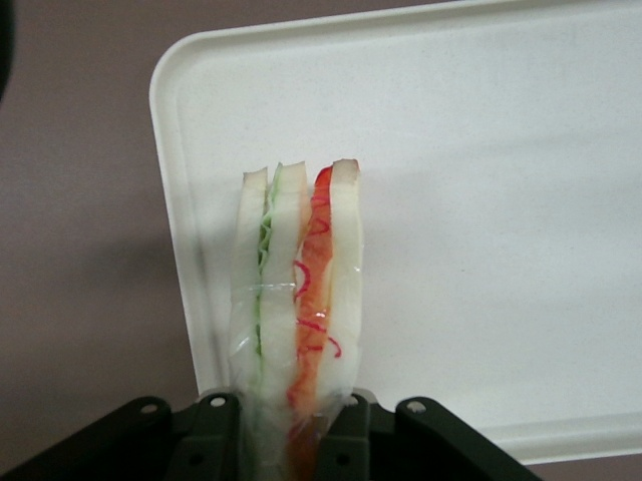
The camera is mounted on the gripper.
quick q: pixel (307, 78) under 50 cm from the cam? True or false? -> true
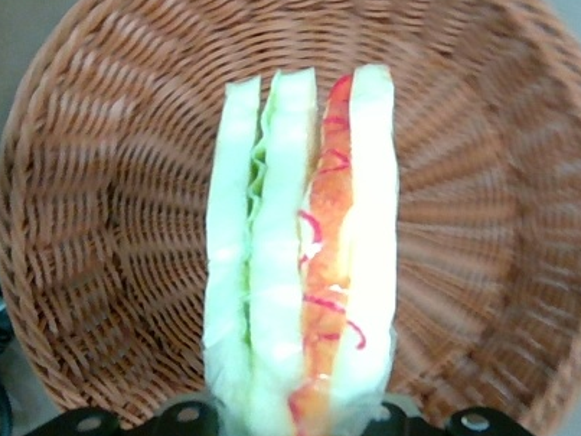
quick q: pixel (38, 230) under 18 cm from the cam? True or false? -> false
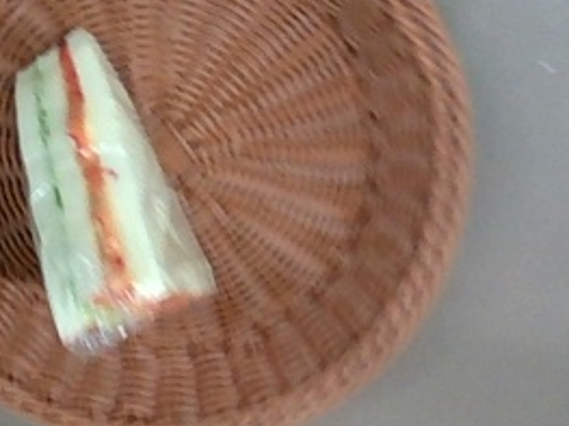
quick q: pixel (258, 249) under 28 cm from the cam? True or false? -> false
